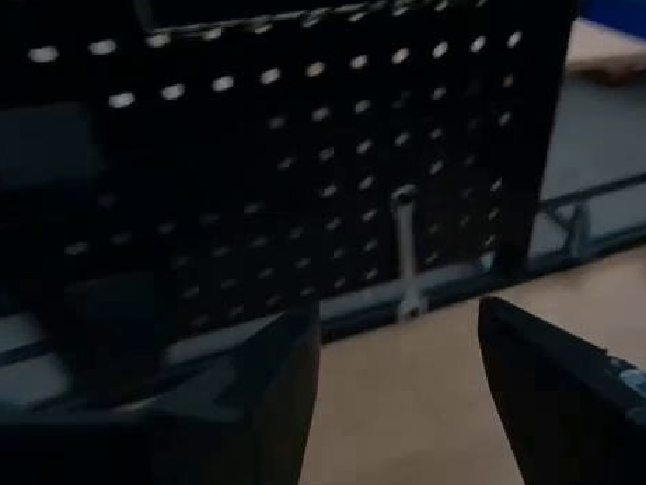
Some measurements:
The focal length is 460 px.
Guess how far the surface at <4, 117> is from the lens. Tell me briefly.

Depth: 27.9 cm.

Guess how far the wrench seen at <405, 254> is from the lens. Tell me briefly.

Depth: 40.9 cm.

Guess how far the surface at <478, 428> is from the lens. Tell me briefly.

Depth: 35.8 cm.

Guess how far the surface at <611, 250> is from the lens. Tell me briefly.

Depth: 50.0 cm.

